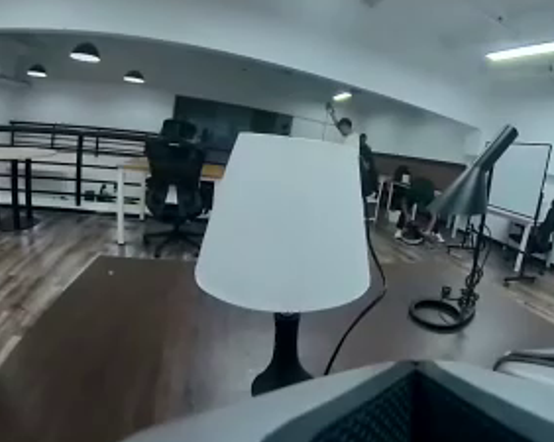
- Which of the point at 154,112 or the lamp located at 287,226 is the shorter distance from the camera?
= lamp located at 287,226
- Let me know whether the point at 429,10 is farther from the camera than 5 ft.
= Yes.
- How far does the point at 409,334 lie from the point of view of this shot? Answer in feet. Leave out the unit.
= 1.8
